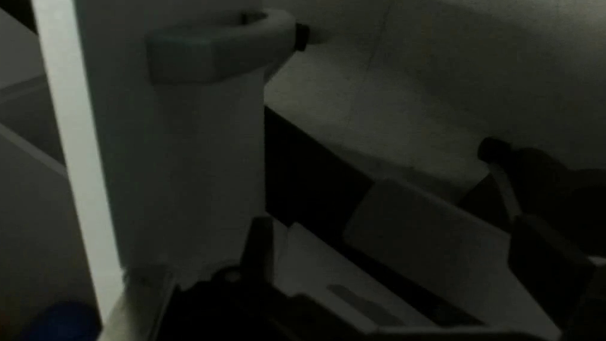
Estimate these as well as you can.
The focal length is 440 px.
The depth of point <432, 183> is 935mm.
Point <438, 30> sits 824mm from the camera.
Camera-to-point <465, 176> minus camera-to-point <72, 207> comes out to 597mm.
